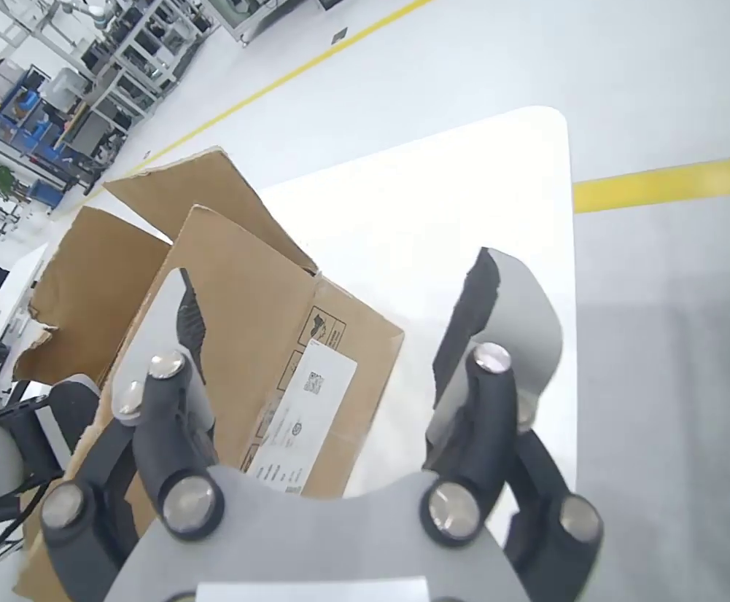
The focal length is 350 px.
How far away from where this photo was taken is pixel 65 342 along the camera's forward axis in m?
0.43

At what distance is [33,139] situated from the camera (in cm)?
408.5

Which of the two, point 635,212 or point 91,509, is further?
point 635,212

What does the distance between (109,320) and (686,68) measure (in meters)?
1.51

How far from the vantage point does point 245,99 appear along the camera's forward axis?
8.327ft

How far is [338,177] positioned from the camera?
57.1cm

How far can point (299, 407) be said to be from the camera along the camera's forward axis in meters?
0.30

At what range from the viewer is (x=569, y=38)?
1164mm

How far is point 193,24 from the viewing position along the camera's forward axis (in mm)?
3904

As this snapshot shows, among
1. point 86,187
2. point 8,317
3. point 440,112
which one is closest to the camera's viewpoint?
point 440,112

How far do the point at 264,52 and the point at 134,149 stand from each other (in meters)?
2.37

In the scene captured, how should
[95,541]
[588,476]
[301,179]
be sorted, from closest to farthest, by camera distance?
[95,541] → [301,179] → [588,476]

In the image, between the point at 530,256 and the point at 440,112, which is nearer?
the point at 530,256

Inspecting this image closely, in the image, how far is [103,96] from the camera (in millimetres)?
3857

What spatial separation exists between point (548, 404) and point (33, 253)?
247.7cm

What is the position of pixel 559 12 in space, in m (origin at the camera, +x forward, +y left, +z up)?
(1.224, -0.736, 1.074)

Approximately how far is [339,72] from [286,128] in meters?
0.45

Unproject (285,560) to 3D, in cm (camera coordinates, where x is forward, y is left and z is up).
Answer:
(5.3, 1.2, -3.9)

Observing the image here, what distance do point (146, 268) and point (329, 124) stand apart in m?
1.56

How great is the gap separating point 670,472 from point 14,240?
7502 mm

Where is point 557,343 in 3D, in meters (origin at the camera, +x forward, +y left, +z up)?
(0.089, -0.046, -0.010)

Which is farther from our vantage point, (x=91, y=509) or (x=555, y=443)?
(x=555, y=443)

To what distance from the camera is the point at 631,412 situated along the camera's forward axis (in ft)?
2.54
